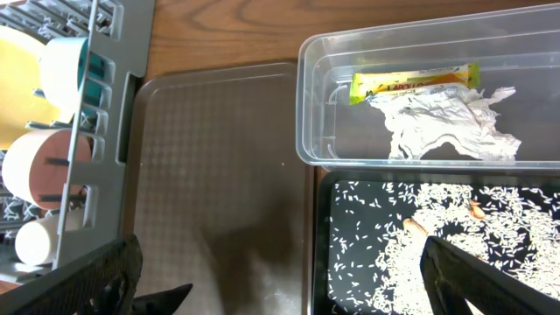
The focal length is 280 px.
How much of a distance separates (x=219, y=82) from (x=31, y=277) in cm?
37.0

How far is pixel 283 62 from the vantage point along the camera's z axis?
15.64 inches

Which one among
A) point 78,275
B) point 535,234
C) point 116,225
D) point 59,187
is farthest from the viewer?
point 116,225

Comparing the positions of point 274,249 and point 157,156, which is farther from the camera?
point 157,156

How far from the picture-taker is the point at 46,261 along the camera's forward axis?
0.361m

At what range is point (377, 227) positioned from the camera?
0.333 m

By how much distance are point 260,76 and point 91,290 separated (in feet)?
1.206

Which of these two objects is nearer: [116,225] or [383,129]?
[383,129]

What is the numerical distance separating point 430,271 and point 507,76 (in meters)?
0.326

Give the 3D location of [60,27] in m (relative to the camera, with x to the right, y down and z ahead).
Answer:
(-0.362, -0.215, 0.470)

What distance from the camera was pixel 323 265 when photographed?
0.343 m

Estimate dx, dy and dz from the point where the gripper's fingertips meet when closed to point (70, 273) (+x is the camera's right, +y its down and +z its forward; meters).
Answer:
(-0.051, -0.006, -0.025)

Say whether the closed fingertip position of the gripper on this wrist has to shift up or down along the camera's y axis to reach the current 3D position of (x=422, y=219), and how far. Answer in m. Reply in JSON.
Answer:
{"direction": "down", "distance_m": 0.036}

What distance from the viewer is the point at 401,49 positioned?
303 mm

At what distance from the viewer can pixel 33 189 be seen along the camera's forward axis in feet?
1.146

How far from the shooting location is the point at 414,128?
1.033 feet

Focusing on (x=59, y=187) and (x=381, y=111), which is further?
(x=59, y=187)

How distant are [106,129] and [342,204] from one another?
353 mm

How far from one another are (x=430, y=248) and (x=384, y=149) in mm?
265

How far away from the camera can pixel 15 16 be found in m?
0.466

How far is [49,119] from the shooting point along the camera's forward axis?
1.534ft

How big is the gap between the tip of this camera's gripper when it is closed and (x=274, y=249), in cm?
28.4

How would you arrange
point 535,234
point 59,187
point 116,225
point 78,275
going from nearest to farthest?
point 78,275 < point 535,234 < point 59,187 < point 116,225

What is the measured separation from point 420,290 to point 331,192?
0.144m

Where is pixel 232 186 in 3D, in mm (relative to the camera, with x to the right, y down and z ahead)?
(-63, 43, 398)

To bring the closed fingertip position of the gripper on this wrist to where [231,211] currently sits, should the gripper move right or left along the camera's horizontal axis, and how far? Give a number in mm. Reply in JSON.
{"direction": "left", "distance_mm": 63}

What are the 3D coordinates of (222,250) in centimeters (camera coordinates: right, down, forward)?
(-7.5, 12.9, 38.8)
